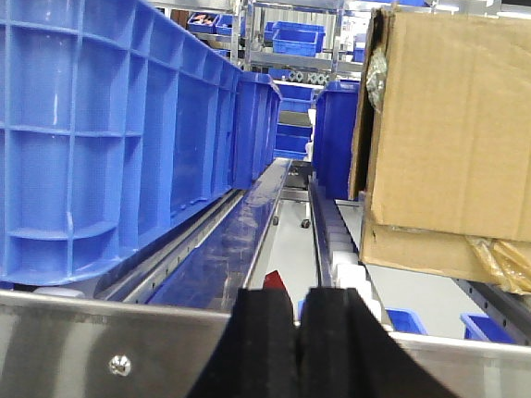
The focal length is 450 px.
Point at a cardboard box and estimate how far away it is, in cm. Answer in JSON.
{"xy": [480, 128], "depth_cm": 32.6}
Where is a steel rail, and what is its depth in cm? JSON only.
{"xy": [111, 360], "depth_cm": 18.1}
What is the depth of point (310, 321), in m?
0.10
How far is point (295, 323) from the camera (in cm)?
9.9
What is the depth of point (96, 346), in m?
0.18
